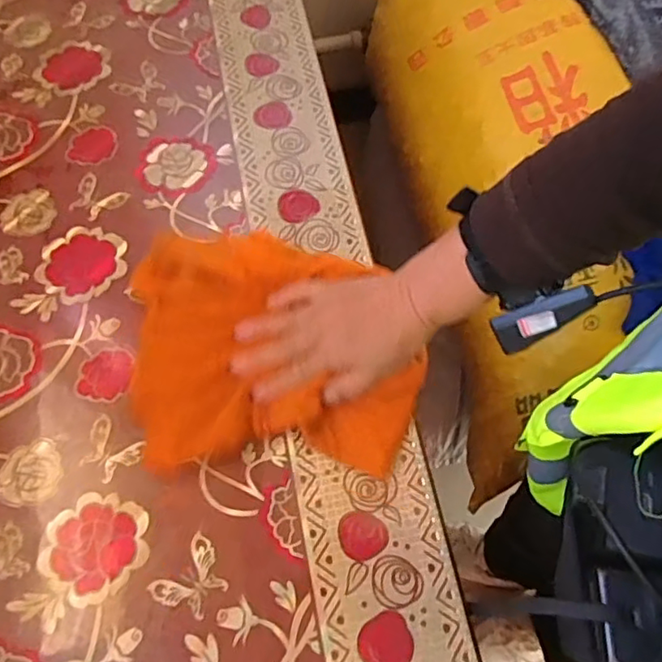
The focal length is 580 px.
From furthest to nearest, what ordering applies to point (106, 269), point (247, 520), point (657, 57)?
1. point (657, 57)
2. point (106, 269)
3. point (247, 520)

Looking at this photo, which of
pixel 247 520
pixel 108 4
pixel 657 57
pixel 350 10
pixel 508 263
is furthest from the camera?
pixel 350 10

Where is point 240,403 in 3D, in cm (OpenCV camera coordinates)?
(-7.1, 5.7, 45.3)

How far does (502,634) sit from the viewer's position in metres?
1.049

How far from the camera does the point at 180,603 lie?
0.409 meters

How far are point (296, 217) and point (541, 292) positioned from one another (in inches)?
9.55

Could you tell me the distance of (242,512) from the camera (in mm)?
434

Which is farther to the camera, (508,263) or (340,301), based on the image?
(340,301)

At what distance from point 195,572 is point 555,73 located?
2.533ft

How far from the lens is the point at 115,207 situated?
54.1cm

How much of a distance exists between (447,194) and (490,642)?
807mm

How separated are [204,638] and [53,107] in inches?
20.46

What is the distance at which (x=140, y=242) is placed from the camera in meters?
0.527

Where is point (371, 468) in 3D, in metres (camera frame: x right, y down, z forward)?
(0.030, 0.104, 0.437)

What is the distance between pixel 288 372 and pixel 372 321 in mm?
78

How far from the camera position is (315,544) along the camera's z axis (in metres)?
0.425

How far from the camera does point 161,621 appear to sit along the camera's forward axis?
40.5 centimetres

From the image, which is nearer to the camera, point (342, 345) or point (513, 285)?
point (513, 285)

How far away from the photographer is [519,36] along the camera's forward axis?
830 millimetres

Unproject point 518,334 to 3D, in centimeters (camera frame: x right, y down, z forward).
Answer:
(13.2, 0.3, 40.4)

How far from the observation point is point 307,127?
1.919ft

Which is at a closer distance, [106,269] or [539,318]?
[539,318]

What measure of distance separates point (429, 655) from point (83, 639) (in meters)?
0.240
